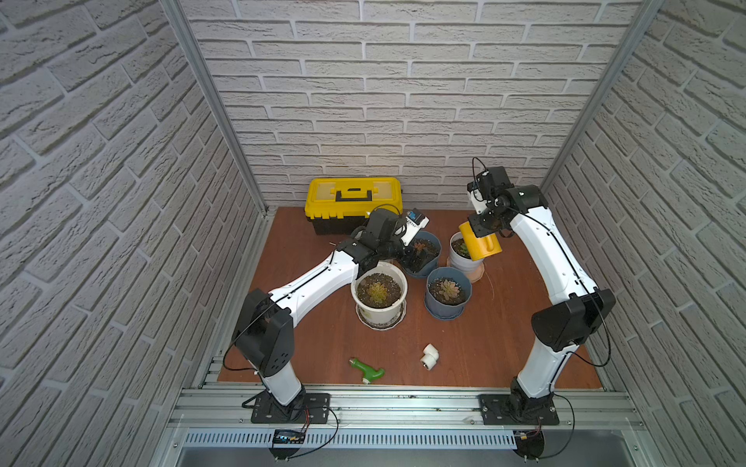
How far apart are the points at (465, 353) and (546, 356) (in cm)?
32.7
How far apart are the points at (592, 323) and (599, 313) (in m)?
0.062
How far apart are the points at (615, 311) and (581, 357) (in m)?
0.442
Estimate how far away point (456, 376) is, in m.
0.816
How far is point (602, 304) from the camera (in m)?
0.464
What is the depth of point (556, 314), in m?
0.482
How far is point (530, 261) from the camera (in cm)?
106.9
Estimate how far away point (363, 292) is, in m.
0.870
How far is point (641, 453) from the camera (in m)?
0.701
